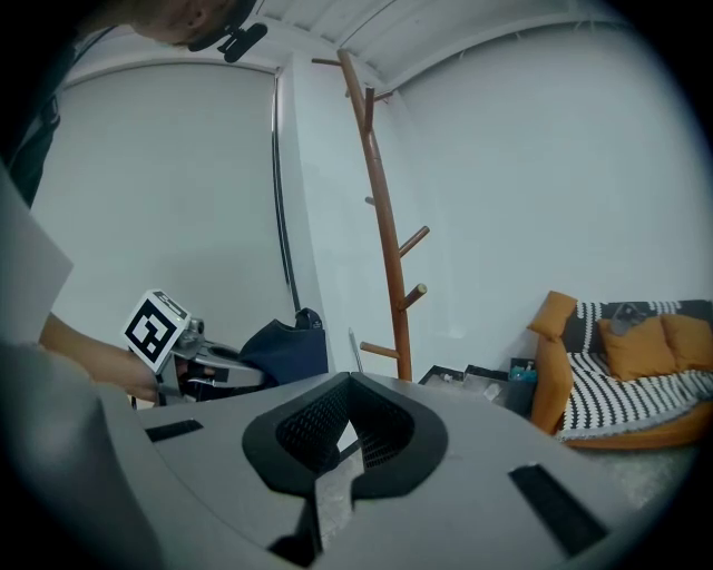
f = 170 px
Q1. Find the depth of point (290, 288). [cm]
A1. Around 79.4 cm

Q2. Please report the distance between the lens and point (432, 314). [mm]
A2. Around 1269 mm

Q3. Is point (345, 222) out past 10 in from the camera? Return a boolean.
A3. True

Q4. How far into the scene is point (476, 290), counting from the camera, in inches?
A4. Around 39.4 in

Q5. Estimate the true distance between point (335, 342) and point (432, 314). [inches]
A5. Around 35.5 in

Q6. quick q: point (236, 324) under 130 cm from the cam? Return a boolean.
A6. True

